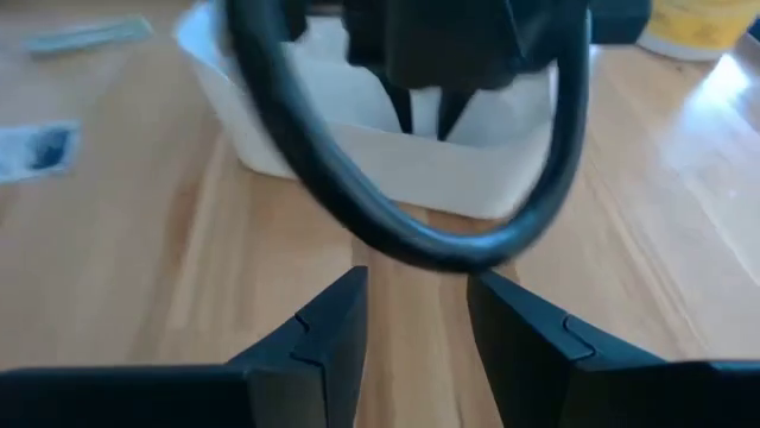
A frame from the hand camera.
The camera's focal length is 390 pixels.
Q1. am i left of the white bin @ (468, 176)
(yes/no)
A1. Yes.

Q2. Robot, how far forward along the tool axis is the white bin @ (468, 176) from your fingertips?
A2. I'd say 92 mm.

